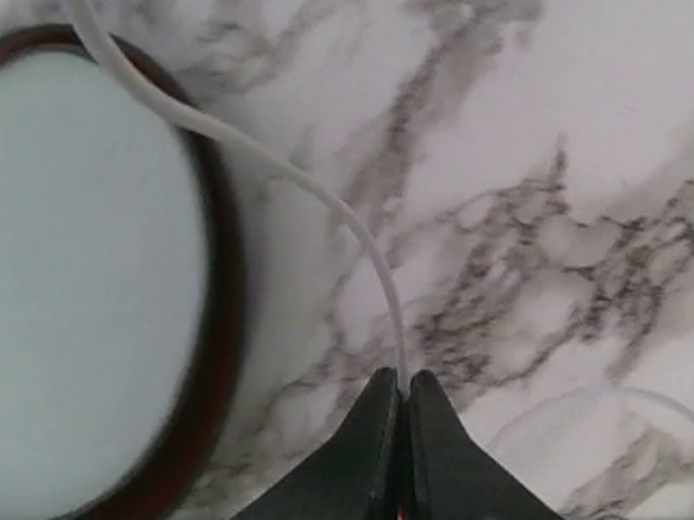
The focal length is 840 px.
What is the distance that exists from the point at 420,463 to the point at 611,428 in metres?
0.159

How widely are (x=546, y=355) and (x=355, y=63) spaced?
0.117m

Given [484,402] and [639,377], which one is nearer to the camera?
[639,377]

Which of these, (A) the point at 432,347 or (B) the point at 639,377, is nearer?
(B) the point at 639,377

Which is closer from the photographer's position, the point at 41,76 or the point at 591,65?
the point at 591,65

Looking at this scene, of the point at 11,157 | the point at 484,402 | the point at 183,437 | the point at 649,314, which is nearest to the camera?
the point at 649,314

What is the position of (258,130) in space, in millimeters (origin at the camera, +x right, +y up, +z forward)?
(-31, 47, 308)

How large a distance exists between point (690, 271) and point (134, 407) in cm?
19.4

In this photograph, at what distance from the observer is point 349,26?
0.290 meters

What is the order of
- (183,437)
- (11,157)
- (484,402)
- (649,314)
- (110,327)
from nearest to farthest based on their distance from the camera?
(649,314) → (484,402) → (183,437) → (110,327) → (11,157)

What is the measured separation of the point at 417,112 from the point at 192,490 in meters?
0.163

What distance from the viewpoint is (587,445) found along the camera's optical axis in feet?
0.797

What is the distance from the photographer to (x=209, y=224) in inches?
11.29

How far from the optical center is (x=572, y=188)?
24.8cm

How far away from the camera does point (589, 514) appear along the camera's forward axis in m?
0.242

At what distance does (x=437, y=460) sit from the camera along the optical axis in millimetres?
99

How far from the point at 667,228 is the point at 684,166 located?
0.71 inches

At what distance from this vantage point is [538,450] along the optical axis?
251mm

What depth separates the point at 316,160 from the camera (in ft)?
0.967

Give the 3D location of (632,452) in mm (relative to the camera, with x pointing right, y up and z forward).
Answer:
(83, -56, 236)

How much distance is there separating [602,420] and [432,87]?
11.7 centimetres

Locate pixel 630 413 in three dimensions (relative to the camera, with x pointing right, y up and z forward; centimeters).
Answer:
(8.2, -4.4, 23.7)

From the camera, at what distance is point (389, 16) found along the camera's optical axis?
11.07 inches
